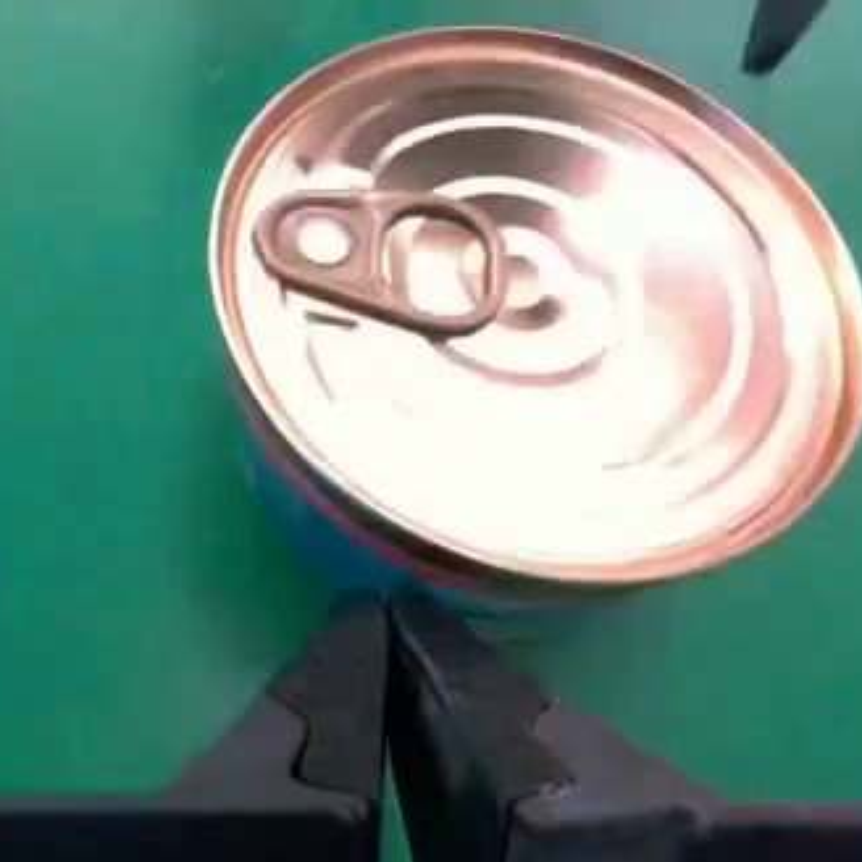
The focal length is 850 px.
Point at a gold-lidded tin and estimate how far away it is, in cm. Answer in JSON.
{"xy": [566, 445], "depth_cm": 10.6}
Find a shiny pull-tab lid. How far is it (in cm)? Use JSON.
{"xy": [321, 227], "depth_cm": 11.1}
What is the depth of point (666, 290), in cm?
11.6
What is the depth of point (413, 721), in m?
0.08
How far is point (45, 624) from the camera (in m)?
0.13
